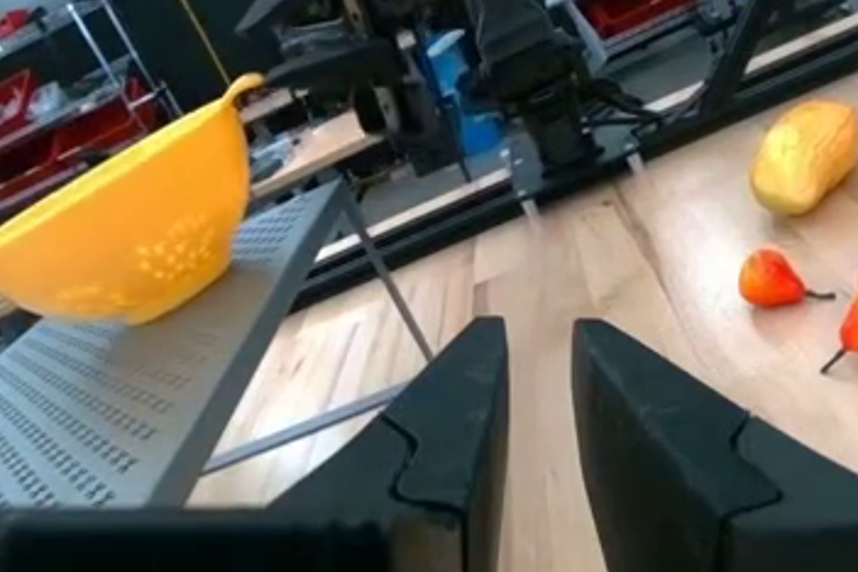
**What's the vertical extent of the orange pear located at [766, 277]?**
2.6 cm.

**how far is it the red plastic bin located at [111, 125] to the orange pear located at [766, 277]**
501.9 cm.

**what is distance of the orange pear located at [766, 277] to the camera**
43.9 cm.

